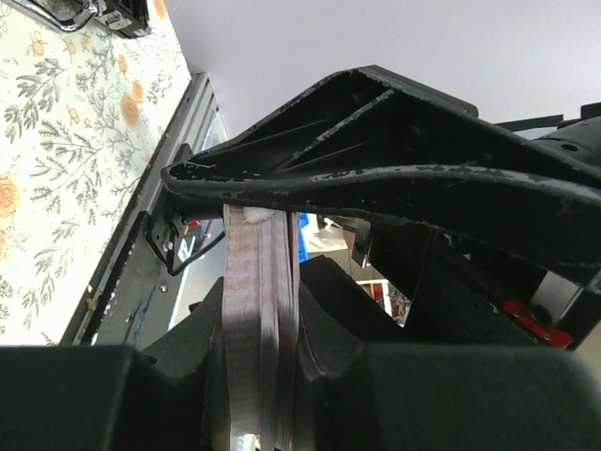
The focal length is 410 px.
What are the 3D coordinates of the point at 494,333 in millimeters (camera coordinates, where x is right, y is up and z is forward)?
(65, -36, 140)

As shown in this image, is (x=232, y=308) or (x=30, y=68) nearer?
(x=232, y=308)

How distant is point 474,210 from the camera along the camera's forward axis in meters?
0.104

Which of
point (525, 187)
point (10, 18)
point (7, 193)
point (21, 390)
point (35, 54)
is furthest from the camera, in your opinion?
point (35, 54)

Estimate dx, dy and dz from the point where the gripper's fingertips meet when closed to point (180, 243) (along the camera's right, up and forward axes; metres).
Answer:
(-0.155, -0.005, 0.407)

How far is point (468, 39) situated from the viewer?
71.4cm

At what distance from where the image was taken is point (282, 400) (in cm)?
10.3

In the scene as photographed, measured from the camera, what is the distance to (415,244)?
16.3cm

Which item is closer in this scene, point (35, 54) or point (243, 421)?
point (243, 421)

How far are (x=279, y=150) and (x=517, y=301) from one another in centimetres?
9.4

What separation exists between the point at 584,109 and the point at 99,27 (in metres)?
0.447

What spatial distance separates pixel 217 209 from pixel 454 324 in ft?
1.436

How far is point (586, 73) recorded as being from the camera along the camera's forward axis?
0.752m

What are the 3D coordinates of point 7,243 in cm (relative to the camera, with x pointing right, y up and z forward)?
(-21.6, -1.3, 28.0)

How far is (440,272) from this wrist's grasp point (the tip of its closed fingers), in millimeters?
65

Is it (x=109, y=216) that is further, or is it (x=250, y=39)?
(x=250, y=39)

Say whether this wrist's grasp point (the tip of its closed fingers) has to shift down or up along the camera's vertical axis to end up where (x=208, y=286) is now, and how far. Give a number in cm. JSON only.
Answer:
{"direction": "down", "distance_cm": 8.0}

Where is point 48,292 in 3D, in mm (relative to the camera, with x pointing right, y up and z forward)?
(-207, -55, 314)

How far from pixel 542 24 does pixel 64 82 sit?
28.59 inches

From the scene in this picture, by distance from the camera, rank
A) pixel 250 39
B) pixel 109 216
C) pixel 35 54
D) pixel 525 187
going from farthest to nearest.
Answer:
pixel 250 39 → pixel 109 216 → pixel 35 54 → pixel 525 187

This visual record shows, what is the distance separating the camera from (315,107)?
147 millimetres

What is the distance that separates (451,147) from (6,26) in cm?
35.3

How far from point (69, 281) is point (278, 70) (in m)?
0.563

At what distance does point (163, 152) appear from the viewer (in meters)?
0.546

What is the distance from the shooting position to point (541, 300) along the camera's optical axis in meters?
0.130

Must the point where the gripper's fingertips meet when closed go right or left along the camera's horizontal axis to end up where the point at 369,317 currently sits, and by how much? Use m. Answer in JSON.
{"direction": "right", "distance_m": 0.043}

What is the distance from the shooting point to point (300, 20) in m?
0.694
